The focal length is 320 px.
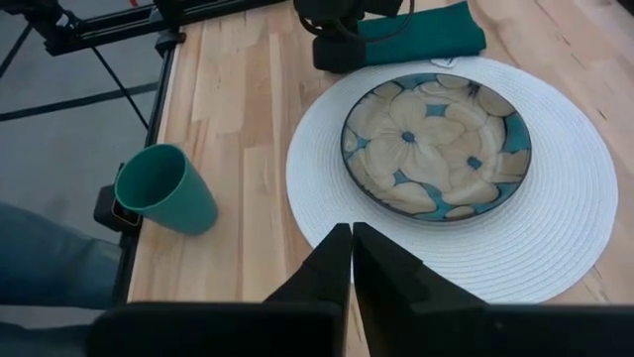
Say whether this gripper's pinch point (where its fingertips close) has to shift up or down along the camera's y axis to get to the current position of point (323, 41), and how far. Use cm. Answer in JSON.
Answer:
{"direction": "up", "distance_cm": 18.3}

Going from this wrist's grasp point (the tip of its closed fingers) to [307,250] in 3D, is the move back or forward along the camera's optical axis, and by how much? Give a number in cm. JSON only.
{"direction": "forward", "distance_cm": 25.7}

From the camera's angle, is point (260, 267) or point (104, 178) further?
point (104, 178)

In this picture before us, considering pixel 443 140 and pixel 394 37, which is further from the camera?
pixel 394 37

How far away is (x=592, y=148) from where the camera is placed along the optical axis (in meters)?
0.367

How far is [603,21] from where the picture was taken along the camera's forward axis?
465mm

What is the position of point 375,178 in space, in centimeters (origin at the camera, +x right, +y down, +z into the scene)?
(6.8, -0.3, 38.1)

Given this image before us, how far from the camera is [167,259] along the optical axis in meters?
0.389

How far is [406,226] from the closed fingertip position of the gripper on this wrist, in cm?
26.3

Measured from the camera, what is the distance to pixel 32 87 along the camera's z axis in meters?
2.032

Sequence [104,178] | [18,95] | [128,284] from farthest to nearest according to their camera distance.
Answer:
[18,95]
[104,178]
[128,284]

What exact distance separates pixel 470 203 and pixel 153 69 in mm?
2080

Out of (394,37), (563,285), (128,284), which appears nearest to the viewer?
(563,285)

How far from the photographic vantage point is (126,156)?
62.56 inches

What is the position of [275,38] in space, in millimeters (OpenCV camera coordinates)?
(-77, -256, 575)

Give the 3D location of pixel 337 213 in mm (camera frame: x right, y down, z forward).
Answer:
(22, 39, 379)

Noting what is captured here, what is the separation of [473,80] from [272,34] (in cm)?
35.7

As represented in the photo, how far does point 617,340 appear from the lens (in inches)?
1.37

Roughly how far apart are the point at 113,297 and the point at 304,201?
254 millimetres

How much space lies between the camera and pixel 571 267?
309 mm

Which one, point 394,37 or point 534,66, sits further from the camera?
point 394,37

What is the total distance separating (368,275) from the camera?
0.269 feet

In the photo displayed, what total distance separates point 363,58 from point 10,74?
281.7 cm

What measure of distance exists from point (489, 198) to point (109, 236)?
4.950ft

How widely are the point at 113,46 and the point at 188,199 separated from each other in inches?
93.30

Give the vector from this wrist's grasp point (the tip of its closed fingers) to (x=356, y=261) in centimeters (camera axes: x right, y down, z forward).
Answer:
(0.0, 0.5, -1.7)

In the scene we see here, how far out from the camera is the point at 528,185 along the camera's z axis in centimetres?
35.7
